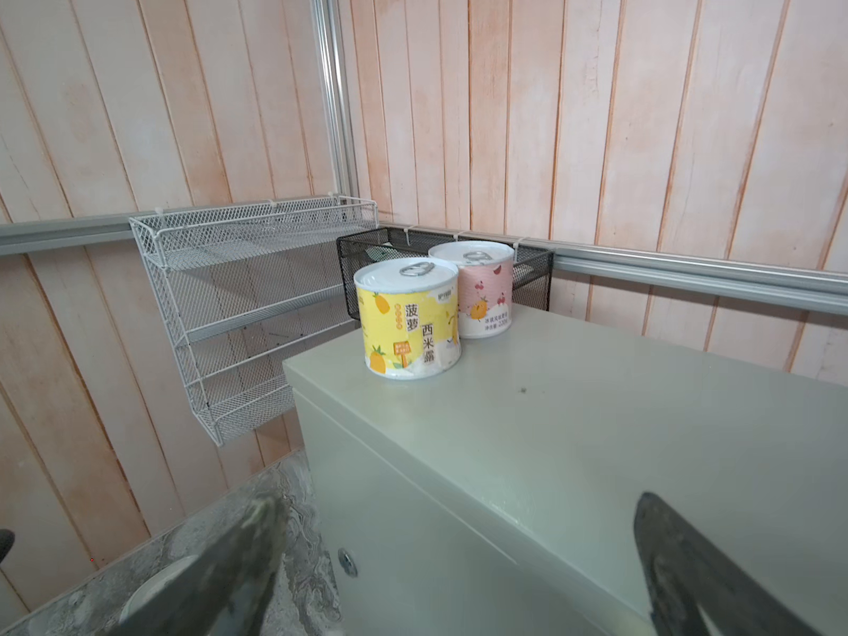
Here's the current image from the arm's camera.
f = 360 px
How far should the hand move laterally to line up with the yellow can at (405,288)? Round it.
0.03 metres to the left
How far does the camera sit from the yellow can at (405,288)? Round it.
Roughly 0.23 metres
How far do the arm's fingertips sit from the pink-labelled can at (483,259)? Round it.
Roughly 0.22 metres
